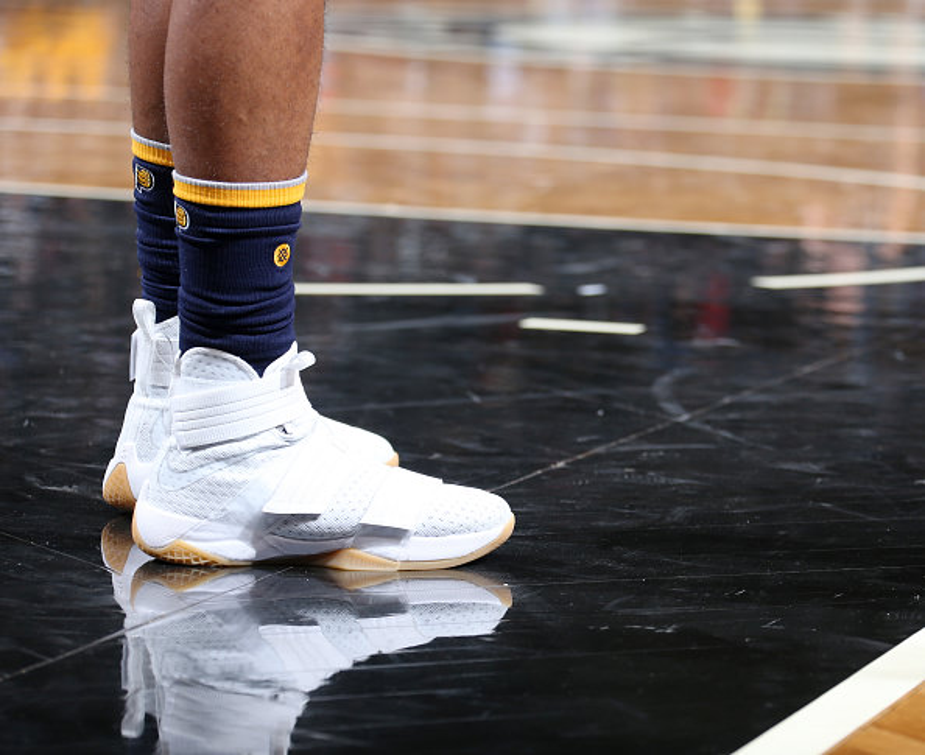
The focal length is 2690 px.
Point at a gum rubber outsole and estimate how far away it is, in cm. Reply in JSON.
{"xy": [323, 558], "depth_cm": 237.0}
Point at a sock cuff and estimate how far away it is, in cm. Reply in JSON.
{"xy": [240, 192], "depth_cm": 229.7}
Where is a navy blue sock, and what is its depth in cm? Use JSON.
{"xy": [237, 270], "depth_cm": 231.1}
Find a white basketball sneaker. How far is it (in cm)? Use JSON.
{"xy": [295, 484], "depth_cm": 234.6}
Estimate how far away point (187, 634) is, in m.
2.163
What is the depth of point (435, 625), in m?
2.210
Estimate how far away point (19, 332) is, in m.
3.343
